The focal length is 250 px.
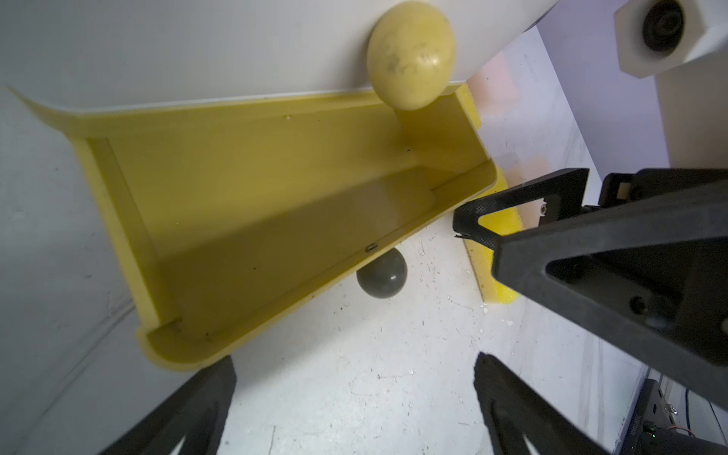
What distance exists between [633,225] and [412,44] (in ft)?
0.271

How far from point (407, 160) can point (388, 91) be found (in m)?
0.132

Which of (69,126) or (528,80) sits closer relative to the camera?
(69,126)

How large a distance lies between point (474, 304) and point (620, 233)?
0.547 feet

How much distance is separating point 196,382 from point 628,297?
0.150m

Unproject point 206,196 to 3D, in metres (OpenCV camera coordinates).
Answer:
(-0.080, -0.013, 0.135)

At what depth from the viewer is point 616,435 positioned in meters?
0.296

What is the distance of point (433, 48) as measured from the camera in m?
0.074

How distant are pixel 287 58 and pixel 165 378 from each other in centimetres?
13.9

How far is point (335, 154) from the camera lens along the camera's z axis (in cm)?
18.0

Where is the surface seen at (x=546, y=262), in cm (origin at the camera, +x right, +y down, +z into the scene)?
(6.4, 1.2, 8.7)

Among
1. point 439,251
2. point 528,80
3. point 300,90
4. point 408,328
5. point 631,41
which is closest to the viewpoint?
point 300,90

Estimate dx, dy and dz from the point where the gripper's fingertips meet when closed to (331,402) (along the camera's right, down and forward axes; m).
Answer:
(-0.016, 0.049, 0.056)

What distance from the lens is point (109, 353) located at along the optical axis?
11.2 centimetres

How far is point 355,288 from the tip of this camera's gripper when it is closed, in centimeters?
8.1

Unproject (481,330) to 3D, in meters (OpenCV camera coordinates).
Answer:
(0.109, 0.089, 0.226)

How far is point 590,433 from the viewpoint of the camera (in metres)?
0.271

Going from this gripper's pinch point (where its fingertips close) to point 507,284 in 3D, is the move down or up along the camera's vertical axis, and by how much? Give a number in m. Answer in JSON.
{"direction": "up", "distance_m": 0.030}

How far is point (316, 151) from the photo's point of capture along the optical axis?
0.568 feet

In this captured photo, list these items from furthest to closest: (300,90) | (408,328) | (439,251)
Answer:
(439,251)
(408,328)
(300,90)

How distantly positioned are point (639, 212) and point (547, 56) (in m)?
0.563

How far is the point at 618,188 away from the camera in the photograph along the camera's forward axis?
0.489 ft

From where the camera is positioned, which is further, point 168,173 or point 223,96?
point 168,173

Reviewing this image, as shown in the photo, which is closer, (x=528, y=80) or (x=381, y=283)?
(x=381, y=283)

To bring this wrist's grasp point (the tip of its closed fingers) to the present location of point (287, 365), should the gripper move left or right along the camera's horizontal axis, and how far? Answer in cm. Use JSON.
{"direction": "left", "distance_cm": 4.0}

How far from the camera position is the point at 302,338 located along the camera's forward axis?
0.152m

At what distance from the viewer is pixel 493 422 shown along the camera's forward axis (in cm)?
8.6
